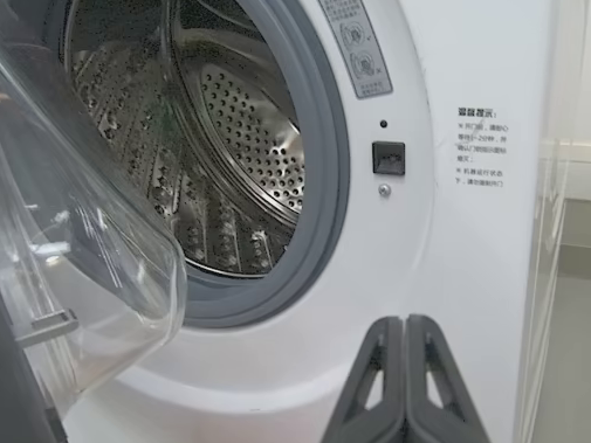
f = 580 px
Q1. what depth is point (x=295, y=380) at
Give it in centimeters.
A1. 48.1

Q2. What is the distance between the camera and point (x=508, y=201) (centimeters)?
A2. 32.2

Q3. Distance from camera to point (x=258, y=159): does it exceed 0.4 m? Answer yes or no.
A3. Yes.

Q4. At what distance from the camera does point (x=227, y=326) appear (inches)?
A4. 19.7

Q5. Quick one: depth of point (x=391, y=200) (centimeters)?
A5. 37.6

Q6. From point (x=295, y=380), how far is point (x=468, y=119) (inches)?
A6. 10.6

